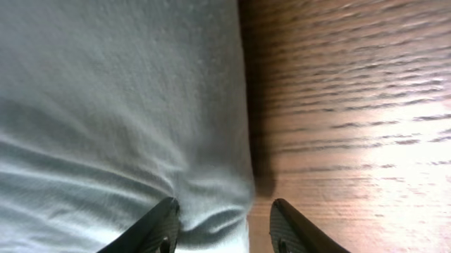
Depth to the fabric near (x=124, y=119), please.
0.081 m

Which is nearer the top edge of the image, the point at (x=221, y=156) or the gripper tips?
The point at (x=221, y=156)

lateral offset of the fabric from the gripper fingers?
0.035 m to the left

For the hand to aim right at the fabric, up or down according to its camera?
Up

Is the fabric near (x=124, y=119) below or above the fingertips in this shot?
Above

